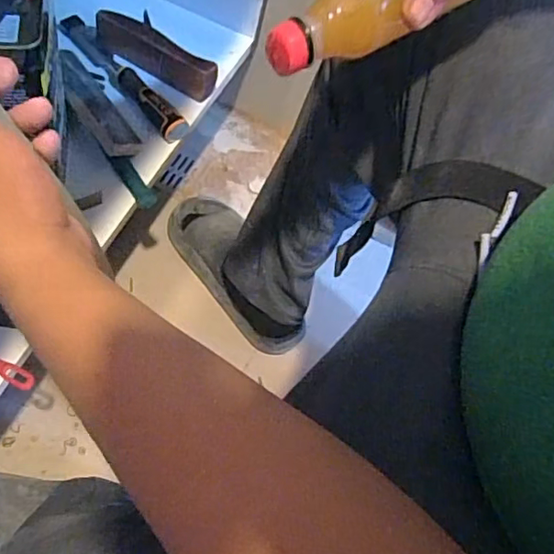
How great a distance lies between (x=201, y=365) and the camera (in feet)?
0.78

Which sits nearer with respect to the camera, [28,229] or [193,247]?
[28,229]

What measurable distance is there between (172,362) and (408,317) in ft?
0.57

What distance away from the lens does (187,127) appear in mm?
802

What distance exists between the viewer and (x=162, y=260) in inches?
34.45

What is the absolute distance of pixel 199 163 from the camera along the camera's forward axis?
1.00 metres

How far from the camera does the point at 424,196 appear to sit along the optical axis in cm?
41.4

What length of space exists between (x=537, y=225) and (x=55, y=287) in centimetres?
24.8

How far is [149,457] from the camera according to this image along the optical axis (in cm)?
20.6

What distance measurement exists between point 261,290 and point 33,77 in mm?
395

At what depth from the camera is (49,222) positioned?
9.52 inches

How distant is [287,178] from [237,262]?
5.50 inches

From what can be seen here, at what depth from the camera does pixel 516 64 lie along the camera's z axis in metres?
0.46

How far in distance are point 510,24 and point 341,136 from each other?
0.18 metres

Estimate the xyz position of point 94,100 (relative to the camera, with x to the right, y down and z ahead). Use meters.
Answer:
(-0.249, -0.233, 0.737)

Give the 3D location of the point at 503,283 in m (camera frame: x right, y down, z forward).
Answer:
(0.114, 0.007, 0.327)

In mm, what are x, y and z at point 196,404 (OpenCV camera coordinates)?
(-34, 52, 218)

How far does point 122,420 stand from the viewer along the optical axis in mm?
210

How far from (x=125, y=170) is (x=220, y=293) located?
0.23m
